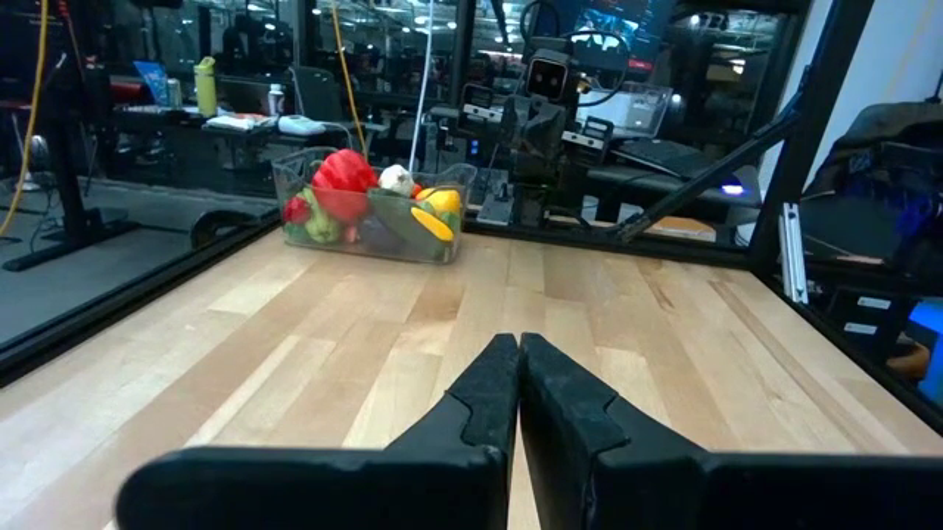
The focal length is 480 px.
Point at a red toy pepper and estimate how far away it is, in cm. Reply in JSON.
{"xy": [345, 177], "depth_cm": 60.9}
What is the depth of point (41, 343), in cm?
35.4
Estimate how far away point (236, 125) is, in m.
1.910
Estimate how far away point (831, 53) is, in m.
0.609
